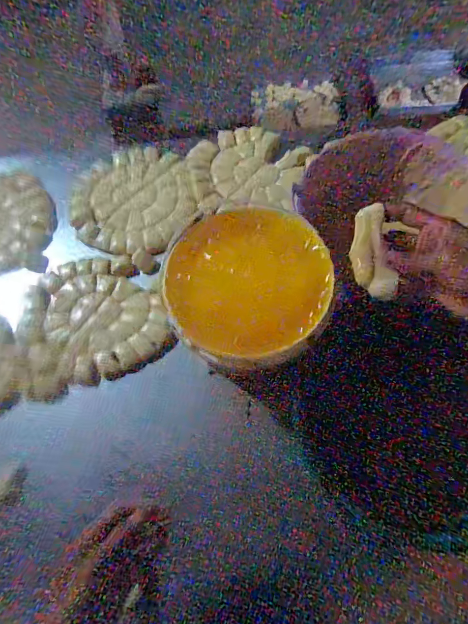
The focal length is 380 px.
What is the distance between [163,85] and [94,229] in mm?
306

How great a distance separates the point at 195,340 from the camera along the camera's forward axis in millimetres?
599

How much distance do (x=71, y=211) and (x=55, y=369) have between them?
305 millimetres

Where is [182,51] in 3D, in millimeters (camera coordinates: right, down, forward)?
(-95, -473, 713)

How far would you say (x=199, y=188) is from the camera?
28.29 inches

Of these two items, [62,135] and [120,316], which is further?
[62,135]

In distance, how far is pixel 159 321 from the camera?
2.067ft

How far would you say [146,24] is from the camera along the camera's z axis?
27.13 inches

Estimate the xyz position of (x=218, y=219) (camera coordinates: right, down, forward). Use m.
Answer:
(-0.028, -0.165, 0.691)

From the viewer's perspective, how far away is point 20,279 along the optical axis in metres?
0.77

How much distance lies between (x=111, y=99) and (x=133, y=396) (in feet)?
1.84

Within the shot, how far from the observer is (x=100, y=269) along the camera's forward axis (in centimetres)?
66.6

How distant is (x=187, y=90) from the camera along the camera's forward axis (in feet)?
2.44

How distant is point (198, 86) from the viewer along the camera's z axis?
29.20 inches

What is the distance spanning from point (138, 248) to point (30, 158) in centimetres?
30.4

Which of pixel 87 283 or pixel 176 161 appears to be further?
pixel 176 161

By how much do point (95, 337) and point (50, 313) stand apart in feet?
0.30

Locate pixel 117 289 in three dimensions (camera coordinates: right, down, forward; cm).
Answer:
(-20.3, -3.8, 65.3)

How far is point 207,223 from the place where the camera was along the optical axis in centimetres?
68.1

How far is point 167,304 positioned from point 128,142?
0.35 m

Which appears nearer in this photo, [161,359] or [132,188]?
[161,359]
